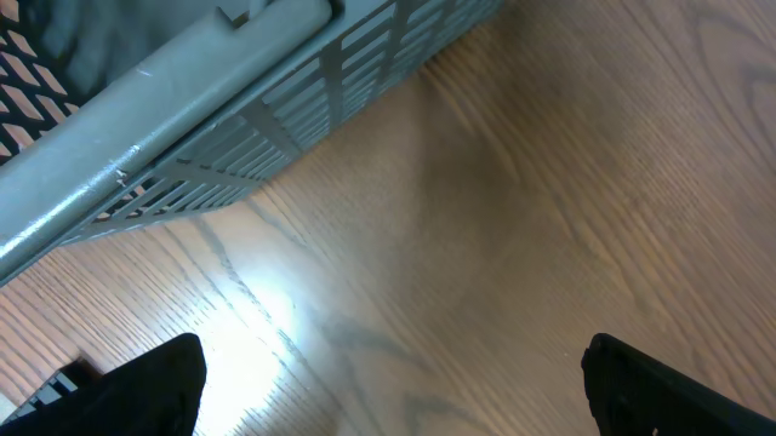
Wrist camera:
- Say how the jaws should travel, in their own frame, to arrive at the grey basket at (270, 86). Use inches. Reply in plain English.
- Should be 1.5 inches to the left, 2.1 inches up and 2.5 inches forward.
